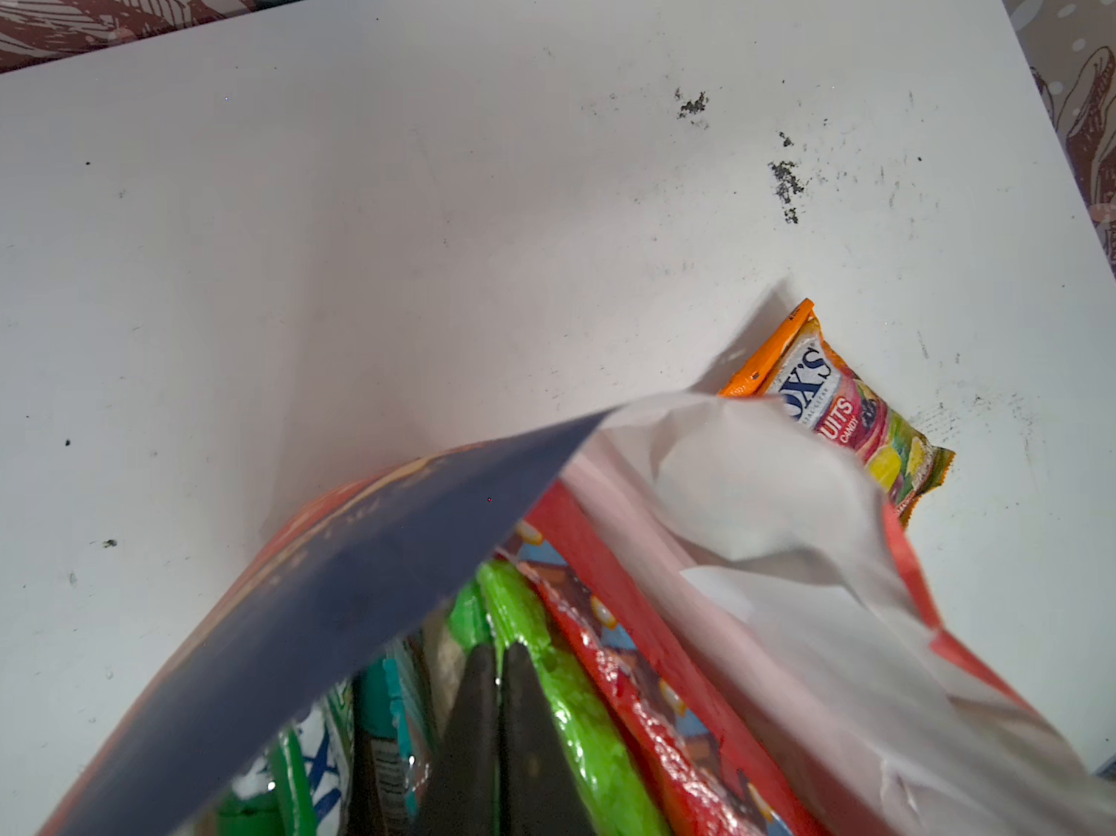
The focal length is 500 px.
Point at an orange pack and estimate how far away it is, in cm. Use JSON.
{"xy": [795, 370], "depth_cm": 33.4}
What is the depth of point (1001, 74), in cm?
43.2
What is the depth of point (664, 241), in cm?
35.6
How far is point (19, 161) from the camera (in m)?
0.284
